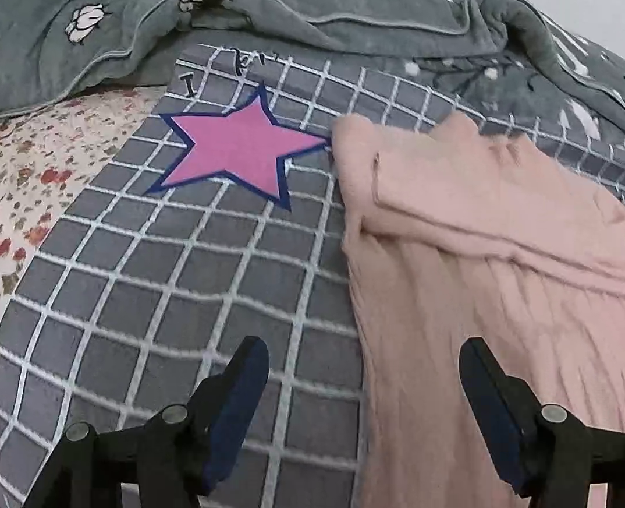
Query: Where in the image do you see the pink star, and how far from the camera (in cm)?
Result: [239, 150], 31.7 cm
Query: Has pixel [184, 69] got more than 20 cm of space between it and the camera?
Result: yes
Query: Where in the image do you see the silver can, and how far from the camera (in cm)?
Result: silver can not found
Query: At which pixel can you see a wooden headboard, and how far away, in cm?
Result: not in frame
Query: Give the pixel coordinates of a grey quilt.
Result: [265, 4]
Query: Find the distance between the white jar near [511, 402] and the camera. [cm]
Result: not in view
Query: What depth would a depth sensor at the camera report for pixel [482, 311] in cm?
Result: 21.1
